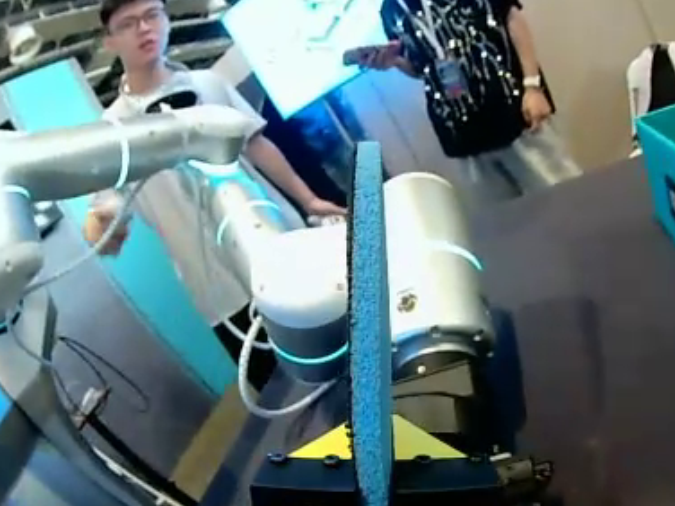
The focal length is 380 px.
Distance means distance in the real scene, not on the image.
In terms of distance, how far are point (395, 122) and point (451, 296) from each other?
181.7 centimetres

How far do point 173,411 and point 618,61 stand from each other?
311.0cm

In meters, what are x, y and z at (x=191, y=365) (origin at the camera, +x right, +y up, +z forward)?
(-0.999, -0.731, 2.336)

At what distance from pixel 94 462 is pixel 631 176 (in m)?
1.162

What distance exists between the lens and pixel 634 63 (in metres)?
1.048

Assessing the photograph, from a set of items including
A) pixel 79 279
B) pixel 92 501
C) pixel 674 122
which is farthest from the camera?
pixel 79 279

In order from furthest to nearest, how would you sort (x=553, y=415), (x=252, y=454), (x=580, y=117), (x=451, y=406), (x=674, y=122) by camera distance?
1. (x=580, y=117)
2. (x=252, y=454)
3. (x=674, y=122)
4. (x=553, y=415)
5. (x=451, y=406)

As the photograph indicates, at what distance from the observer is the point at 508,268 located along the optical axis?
497mm

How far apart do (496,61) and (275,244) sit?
0.933m

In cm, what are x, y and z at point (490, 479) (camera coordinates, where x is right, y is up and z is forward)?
(3.4, -5.1, 6.9)

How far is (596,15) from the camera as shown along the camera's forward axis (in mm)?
1113

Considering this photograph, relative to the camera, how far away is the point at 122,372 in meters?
1.974

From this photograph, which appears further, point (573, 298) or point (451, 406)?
point (573, 298)

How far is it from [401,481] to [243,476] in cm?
46.1

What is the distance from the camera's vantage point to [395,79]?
1.779m

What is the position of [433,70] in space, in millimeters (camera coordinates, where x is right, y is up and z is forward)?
(277, 561, 1034)

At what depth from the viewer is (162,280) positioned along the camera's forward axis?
93.27 inches

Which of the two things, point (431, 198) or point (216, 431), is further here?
point (216, 431)

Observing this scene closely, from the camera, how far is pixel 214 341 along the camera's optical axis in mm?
2543

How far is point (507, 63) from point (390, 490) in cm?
112.7

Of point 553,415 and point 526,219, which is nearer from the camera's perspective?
point 553,415

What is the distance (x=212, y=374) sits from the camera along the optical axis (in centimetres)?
243.5

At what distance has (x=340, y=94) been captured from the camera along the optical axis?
6.321 ft
